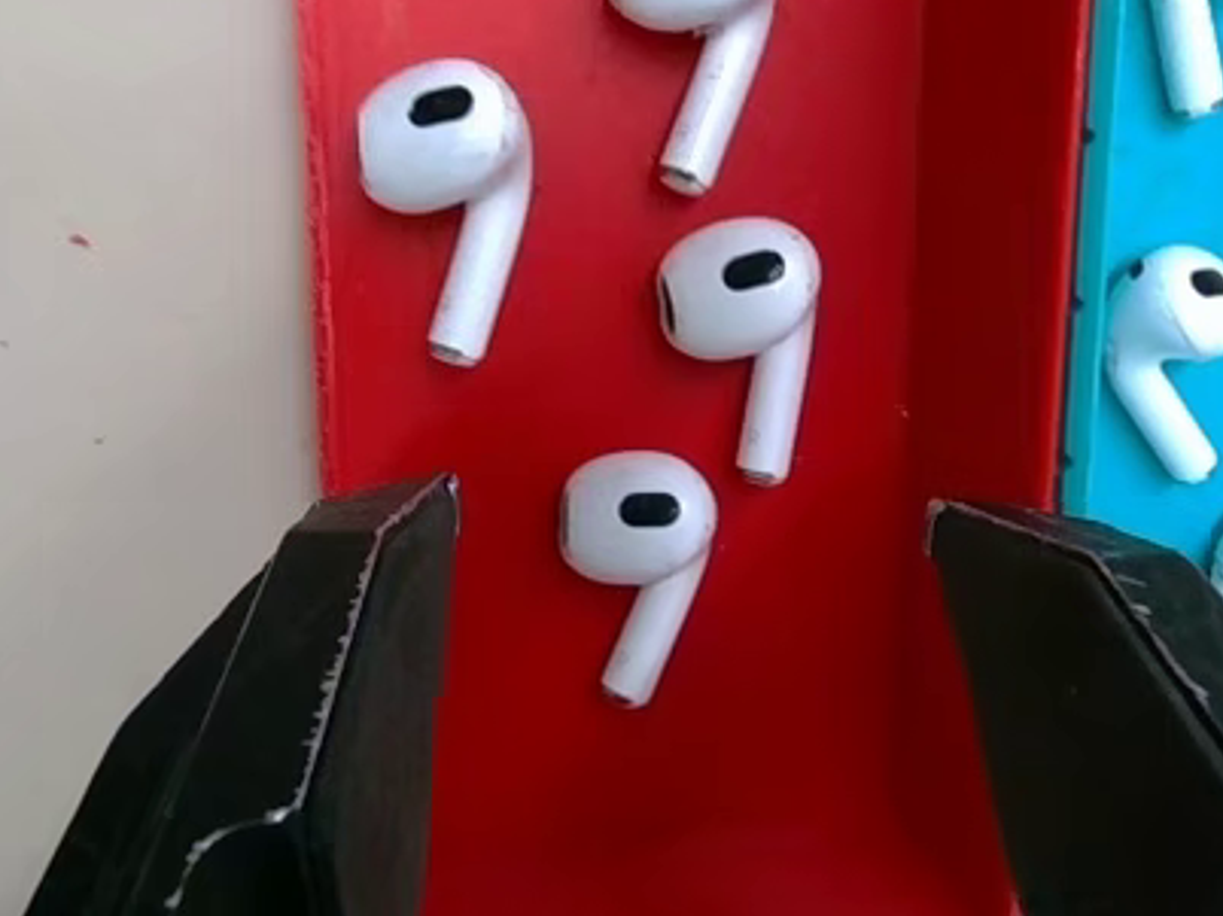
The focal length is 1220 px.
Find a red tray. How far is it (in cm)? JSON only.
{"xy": [771, 835], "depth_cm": 15.1}
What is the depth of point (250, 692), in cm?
6.8
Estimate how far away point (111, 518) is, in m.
0.133
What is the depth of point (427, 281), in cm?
13.3
